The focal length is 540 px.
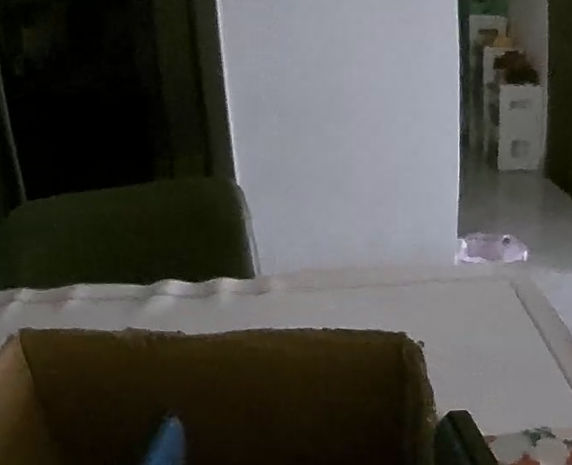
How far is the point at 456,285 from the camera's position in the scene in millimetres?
595

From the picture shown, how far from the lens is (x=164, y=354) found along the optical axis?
0.912 ft

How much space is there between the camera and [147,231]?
2.323 ft

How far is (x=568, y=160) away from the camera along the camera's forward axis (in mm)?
2927

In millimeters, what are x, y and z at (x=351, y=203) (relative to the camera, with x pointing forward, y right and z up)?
(1436, 175, 78)

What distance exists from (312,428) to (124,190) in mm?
529

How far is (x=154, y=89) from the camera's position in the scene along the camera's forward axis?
5.020 ft

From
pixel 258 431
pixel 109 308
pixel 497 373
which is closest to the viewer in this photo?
pixel 258 431

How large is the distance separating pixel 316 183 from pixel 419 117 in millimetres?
323

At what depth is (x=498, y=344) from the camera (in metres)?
0.481

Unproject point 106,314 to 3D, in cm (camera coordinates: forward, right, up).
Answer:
(61.4, -21.7, -9.5)

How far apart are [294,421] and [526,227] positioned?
8.514 ft

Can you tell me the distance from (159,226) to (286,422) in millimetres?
470

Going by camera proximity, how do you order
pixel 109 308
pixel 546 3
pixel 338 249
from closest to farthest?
pixel 109 308, pixel 338 249, pixel 546 3

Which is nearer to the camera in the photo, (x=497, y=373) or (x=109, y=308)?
(x=497, y=373)

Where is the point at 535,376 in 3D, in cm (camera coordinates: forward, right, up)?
(42.9, 22.3, -12.6)

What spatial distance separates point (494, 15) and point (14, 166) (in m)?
3.512

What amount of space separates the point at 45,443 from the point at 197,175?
1.285 meters

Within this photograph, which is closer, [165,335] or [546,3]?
[165,335]

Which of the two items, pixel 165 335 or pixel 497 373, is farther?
pixel 497 373

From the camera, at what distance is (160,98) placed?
1.515 metres

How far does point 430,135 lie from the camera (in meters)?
1.350

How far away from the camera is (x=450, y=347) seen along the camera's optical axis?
486 mm
